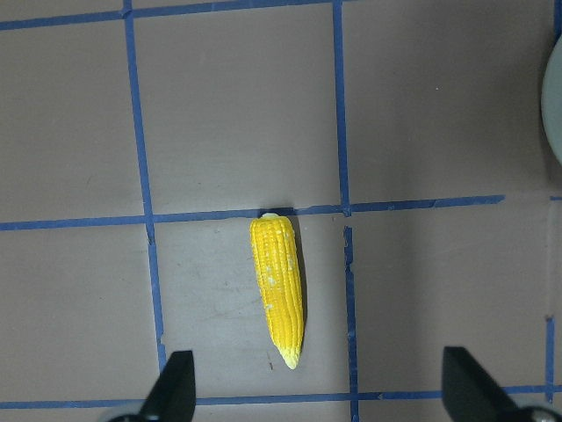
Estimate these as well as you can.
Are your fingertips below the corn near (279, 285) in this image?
yes
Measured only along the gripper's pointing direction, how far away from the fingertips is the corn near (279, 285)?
~290 millimetres
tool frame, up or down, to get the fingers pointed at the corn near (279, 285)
down
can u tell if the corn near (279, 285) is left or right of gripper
left
